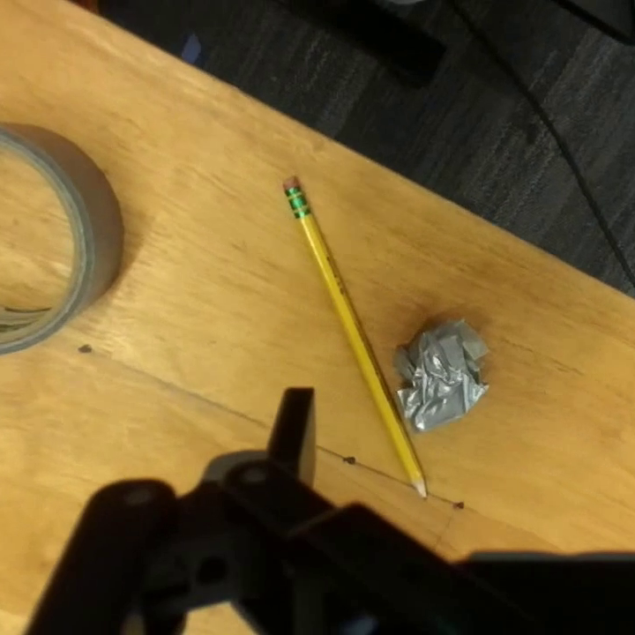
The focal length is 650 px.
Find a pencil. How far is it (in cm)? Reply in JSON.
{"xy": [359, 339], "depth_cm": 32.3}
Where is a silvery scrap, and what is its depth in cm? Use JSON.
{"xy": [444, 374], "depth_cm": 31.7}
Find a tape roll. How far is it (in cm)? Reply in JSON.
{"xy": [100, 212], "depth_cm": 27.0}
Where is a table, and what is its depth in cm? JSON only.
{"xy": [179, 283], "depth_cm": 31.2}
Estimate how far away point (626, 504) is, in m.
0.374
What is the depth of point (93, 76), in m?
0.284
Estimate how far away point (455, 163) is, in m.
1.193
